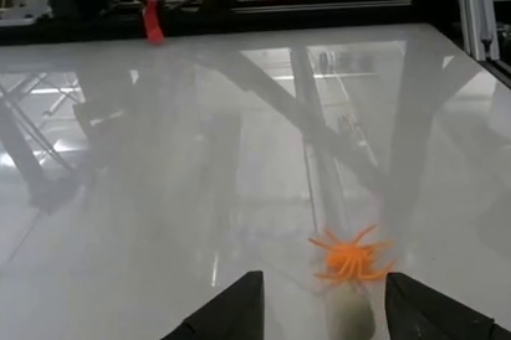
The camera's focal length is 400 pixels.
Seen in this image, does the gripper lie left or right of the orange spider trinket at <351, 256>?
[1] right
[2] left
=> 2
Moving the small tan-grey trinket at <351, 318> toward the orange spider trinket at <351, 256>: up or down, as seen in the picture?
[1] up
[2] down
=> 1
Picture the camera frozen in place: which way must the small tan-grey trinket at <351, 318> move to reach the horizontal centre of the image?
[1] right
[2] left
=> 2
